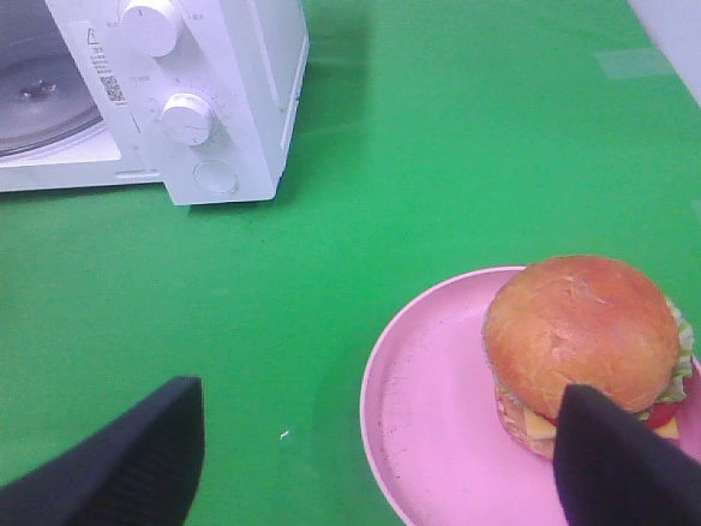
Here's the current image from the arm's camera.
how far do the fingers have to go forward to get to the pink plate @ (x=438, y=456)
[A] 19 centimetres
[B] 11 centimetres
[A] 19 centimetres
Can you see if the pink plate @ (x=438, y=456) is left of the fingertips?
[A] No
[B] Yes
[A] No
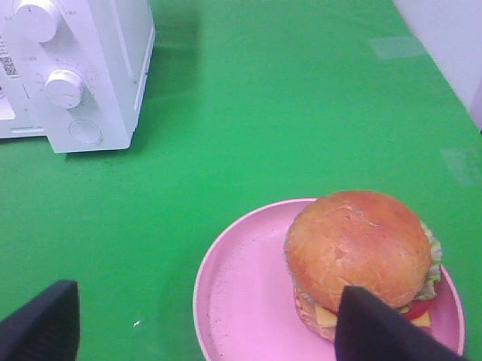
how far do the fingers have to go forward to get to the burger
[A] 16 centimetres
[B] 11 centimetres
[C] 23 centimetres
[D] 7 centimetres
[A] 16 centimetres
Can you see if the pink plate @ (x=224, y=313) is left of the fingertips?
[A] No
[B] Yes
[A] No
